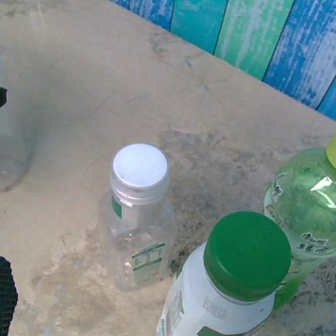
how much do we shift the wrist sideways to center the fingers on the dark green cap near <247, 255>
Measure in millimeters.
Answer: 34 millimeters to the right
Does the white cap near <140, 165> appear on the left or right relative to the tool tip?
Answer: left
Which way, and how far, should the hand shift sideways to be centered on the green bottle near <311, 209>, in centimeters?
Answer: 8.3 centimeters to the right
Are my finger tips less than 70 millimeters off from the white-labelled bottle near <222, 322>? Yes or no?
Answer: no
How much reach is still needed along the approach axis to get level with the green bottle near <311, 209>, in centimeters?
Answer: roughly 11.3 centimeters
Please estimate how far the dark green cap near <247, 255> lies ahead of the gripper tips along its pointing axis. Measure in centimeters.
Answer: roughly 6.0 centimeters
